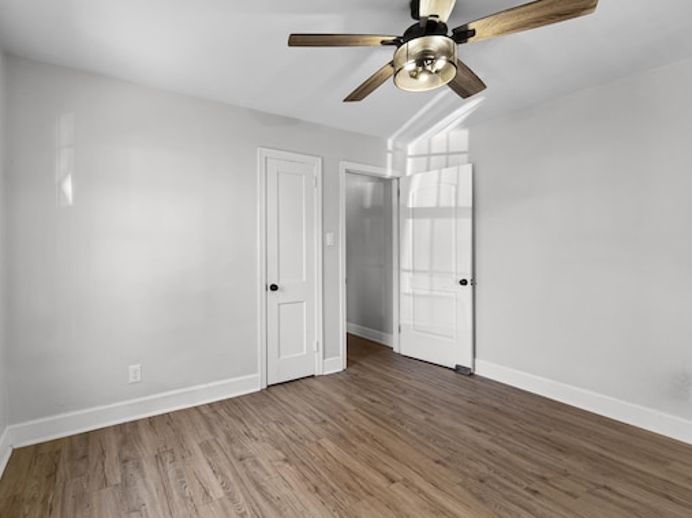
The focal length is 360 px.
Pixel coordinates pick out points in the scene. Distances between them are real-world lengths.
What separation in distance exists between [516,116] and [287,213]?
2.28 metres

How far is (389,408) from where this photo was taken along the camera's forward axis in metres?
2.95

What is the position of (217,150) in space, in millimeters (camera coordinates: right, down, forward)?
(-1093, -914, 2974)

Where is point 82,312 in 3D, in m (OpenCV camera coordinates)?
(-1.85, 0.38, 2.39)

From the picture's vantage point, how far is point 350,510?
179 cm

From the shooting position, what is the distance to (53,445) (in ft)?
7.24

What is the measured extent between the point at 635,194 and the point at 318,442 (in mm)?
2865

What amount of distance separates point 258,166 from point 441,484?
2693mm

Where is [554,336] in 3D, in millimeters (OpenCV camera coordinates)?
(1740, 651, 3236)

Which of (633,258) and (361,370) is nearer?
(633,258)

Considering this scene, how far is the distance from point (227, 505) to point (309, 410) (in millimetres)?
1107

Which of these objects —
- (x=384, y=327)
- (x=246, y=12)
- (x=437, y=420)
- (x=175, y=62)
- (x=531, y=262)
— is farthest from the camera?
(x=384, y=327)

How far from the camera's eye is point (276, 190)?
10.9ft

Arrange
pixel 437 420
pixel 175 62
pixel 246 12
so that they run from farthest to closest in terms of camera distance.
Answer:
pixel 437 420
pixel 175 62
pixel 246 12

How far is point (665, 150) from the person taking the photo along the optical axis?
270 centimetres

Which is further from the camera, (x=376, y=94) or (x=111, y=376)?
(x=376, y=94)

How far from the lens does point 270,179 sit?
10.7ft

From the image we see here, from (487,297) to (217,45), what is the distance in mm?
3130

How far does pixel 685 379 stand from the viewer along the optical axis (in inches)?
103

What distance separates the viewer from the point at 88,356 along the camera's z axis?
241cm

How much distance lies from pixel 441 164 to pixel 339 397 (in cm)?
264

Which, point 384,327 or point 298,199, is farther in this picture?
point 384,327

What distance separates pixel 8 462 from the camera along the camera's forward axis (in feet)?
6.54
